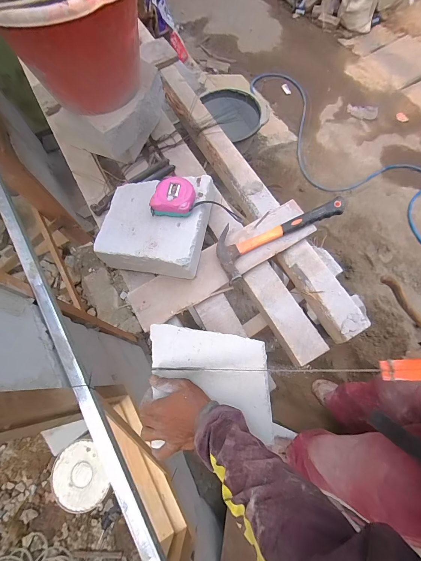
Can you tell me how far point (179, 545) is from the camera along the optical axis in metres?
0.775

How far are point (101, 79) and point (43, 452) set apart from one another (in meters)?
1.954

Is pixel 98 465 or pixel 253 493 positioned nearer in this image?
pixel 253 493

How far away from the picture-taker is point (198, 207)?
1.805ft

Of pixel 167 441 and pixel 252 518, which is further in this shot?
pixel 167 441

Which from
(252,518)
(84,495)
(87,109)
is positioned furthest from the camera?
(84,495)

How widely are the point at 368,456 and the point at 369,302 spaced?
1.070 m

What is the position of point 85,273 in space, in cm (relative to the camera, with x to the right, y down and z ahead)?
(-90.2, -4.8, 198.1)

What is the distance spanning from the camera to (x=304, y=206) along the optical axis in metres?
2.262

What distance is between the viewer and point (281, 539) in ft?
0.789

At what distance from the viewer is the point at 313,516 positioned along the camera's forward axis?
9.53 inches

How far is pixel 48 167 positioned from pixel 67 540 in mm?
2367

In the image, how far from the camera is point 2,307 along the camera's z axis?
581 millimetres

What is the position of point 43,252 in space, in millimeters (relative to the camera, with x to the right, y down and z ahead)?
(-1216, -205, 2003)

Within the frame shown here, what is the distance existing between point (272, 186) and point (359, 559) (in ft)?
7.934

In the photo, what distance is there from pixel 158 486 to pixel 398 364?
871mm

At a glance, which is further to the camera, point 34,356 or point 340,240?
point 340,240

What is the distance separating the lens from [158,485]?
33.99 inches

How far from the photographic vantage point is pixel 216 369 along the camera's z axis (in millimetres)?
459

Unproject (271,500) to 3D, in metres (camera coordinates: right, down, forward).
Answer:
(0.058, 0.211, 0.264)

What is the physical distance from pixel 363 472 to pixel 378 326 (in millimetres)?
895

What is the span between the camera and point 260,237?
0.576 metres

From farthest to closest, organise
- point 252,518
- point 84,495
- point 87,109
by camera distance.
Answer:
point 84,495 > point 87,109 > point 252,518
